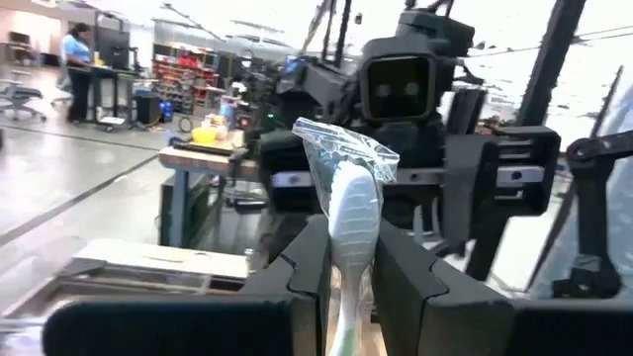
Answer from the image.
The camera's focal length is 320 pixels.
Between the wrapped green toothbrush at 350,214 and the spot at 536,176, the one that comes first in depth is the wrapped green toothbrush at 350,214.
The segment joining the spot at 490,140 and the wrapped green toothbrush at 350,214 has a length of 14 centimetres.
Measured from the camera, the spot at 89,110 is 486 centimetres away.
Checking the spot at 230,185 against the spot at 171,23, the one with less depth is the spot at 230,185.
